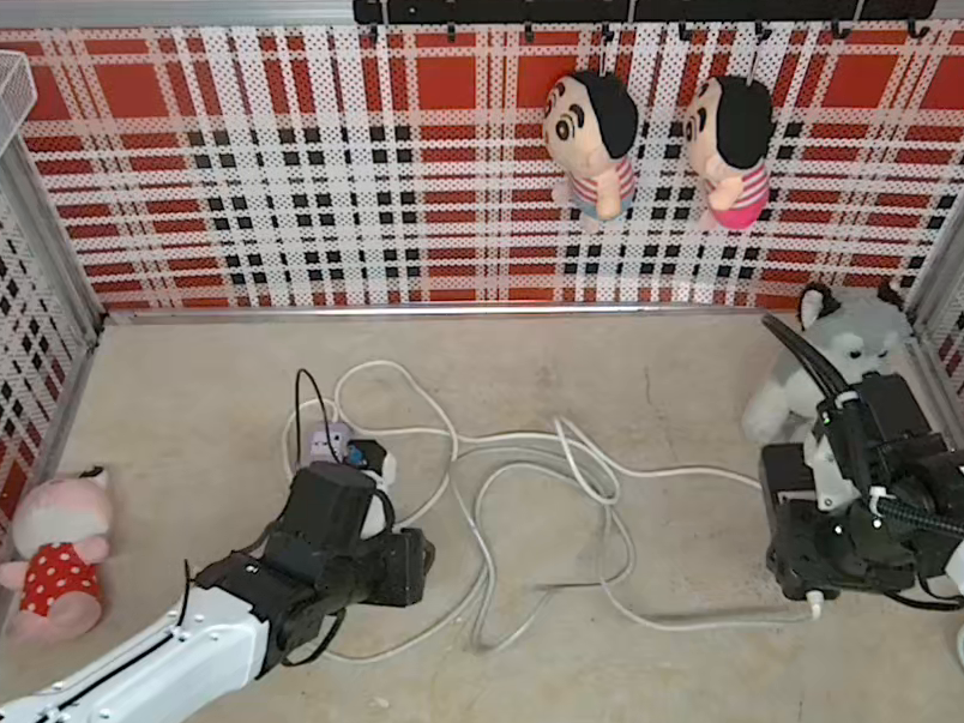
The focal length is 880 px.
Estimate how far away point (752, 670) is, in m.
0.91
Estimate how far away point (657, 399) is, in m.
1.15
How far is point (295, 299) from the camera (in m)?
1.28
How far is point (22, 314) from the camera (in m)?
1.11
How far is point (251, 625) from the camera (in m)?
0.59
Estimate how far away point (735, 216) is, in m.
1.04
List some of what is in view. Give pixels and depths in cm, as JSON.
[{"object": "pink skirt hanging doll", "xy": [729, 131], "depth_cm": 94.2}, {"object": "blue shorts hanging doll", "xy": [590, 122], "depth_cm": 92.6}]
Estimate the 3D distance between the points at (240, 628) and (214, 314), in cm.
78.7
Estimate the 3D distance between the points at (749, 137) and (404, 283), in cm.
52.5
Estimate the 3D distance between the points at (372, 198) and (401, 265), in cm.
12.8
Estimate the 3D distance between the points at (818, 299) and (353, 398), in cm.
58.1
